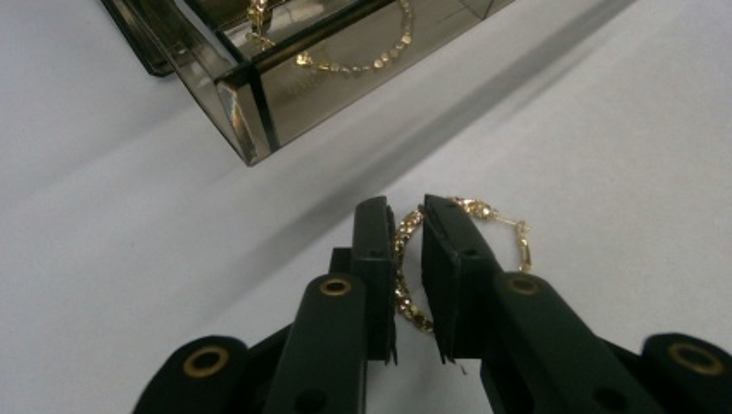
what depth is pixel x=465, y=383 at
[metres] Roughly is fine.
0.10 metres
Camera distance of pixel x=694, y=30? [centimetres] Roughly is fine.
16 centimetres
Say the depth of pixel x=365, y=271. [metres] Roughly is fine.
0.07 metres
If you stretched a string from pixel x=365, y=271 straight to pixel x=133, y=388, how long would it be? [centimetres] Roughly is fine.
7 centimetres
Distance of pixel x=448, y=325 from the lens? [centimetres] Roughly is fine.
8 centimetres
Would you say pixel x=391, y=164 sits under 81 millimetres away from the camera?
No
